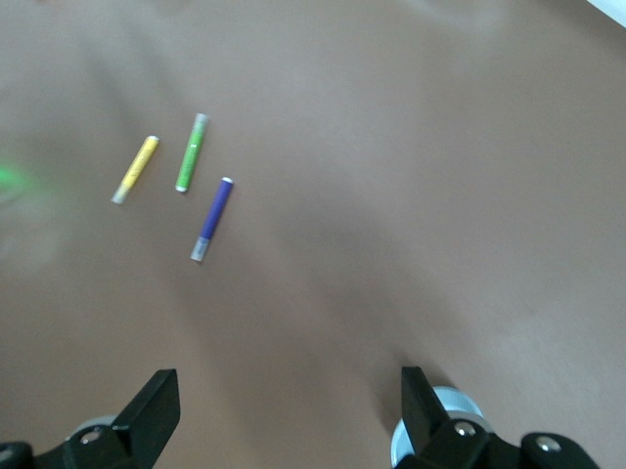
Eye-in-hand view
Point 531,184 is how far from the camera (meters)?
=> 0.422
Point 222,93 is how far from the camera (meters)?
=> 0.622
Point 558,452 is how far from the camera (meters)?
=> 0.091
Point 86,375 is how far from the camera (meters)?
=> 0.602
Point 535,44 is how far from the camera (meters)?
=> 0.452
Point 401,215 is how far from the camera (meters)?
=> 0.469
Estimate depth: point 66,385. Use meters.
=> 0.613
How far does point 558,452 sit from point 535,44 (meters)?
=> 0.504
